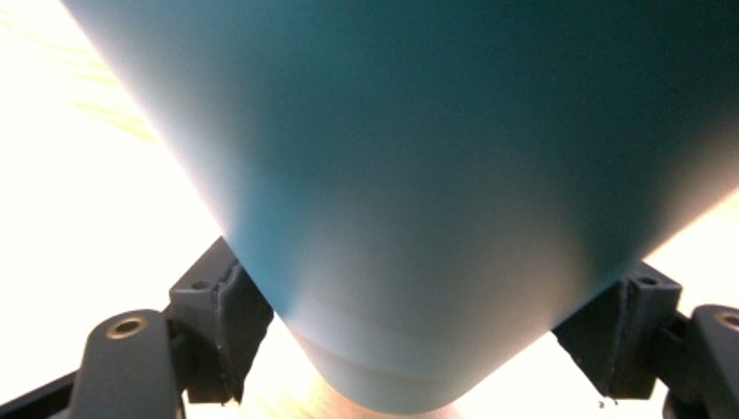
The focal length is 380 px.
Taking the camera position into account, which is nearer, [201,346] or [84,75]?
[201,346]

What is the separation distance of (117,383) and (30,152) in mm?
255

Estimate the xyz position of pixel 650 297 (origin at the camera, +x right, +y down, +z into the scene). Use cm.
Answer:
(5.0, 1.6, 6.7)

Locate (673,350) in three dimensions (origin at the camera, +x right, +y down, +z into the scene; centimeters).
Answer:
(5.3, 2.5, 6.6)

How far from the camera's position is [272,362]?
149 millimetres

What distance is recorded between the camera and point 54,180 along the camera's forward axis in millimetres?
214

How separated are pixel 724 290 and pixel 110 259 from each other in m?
0.287

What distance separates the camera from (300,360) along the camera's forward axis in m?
0.149

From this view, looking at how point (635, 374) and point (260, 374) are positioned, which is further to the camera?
point (260, 374)

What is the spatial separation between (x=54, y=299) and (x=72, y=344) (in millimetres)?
27

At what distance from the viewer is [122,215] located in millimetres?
198

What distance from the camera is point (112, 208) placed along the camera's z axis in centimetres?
20.1

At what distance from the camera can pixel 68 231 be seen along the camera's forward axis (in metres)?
0.191

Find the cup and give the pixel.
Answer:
(436,191)

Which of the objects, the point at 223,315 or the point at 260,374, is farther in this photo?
the point at 260,374

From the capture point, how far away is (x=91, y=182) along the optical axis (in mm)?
214

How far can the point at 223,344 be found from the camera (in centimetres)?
7.0

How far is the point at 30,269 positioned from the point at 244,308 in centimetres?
16.4
